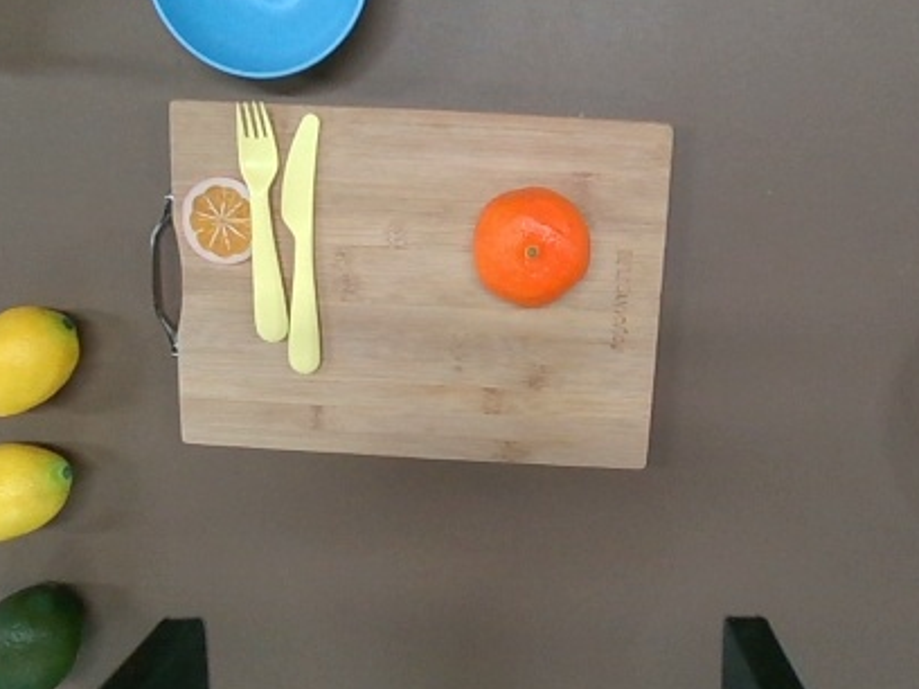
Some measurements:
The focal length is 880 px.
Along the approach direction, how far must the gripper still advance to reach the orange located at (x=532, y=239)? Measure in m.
0.369
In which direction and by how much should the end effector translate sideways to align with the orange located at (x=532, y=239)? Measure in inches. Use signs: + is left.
-0.6
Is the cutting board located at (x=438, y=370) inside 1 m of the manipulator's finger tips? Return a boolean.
true
